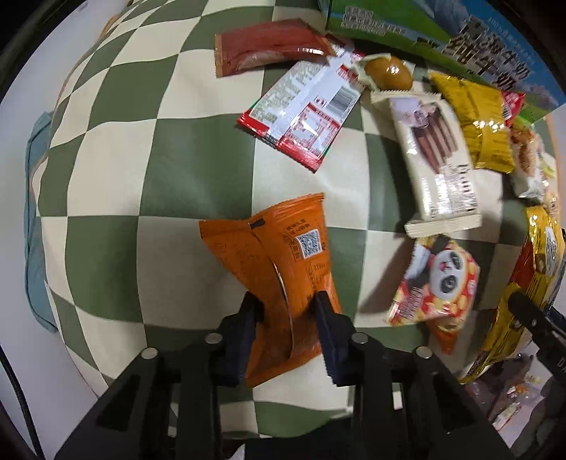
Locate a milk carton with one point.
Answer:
[442, 39]

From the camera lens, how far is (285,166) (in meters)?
0.12

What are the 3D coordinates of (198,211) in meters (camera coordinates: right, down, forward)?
(-0.047, -0.016, 0.116)

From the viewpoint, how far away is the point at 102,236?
0.348 ft

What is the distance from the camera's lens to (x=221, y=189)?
117mm

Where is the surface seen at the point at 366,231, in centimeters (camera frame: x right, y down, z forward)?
(5.2, -0.5, 12.7)

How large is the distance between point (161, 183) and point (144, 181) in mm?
13

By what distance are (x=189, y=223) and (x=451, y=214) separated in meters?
0.16

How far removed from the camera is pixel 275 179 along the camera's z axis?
0.12 m

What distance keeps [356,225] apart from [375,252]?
0.02 meters

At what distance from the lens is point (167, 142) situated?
0.11m

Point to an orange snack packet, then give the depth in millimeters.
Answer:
[279,269], 98 millimeters

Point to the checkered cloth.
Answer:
(142, 170)

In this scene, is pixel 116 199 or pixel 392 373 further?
pixel 116 199

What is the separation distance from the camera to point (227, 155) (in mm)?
116

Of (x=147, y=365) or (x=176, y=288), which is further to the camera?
(x=176, y=288)

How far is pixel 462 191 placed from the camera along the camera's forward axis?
0.10m

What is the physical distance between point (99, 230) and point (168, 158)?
0.220 feet

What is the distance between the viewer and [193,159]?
114mm

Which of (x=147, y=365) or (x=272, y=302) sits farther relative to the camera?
(x=272, y=302)
